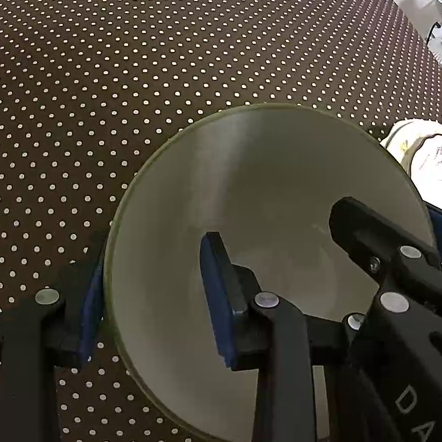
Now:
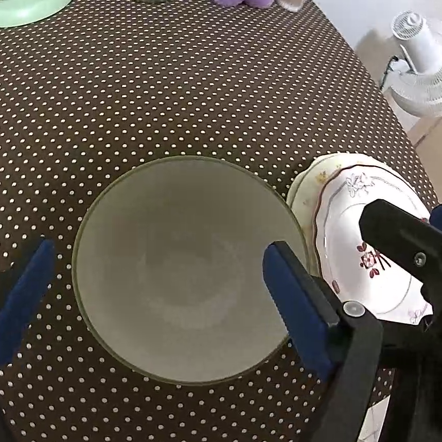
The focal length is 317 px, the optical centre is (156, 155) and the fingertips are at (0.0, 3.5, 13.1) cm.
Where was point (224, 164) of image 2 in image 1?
[313, 112]
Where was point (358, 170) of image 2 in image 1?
[439, 141]
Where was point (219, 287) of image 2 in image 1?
[307, 293]
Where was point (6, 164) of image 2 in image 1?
[15, 130]
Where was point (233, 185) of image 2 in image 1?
[328, 140]
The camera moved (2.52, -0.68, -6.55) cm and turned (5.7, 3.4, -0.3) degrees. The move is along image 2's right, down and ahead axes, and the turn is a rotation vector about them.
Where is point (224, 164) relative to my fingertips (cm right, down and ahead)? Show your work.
Match in image 1: (313, 112)
Lens distortion: too large to triangulate
Depth ≈ 18.5 cm
Right of the camera = (x − centre x) × depth / focal length = (224 − 156) × 18.5 / 317 = 4.0 cm
Down from the camera = (y − centre y) × depth / focal length = (164 − 155) × 18.5 / 317 = 0.5 cm
Offset = (right, down, depth) − fingertips = (4.0, 0.5, 18.5) − (0.0, 3.5, 13.1) = (4.0, -3.0, 5.4) cm
If I closed now, would that point be between the fingertips? no
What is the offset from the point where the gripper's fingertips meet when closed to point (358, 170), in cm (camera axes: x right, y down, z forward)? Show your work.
Match in image 1: (439, 141)
Lens distortion: too large to triangulate
Depth ≈ 25.9 cm
Right of the camera ≈ 19.4 cm
Down from the camera ≈ 1.5 cm
Offset = (right, down, depth) − fingertips = (19.4, 1.5, 25.9) − (0.0, 3.5, 13.1) = (19.4, -2.0, 12.8) cm
If I closed now, would that point be between the fingertips? no
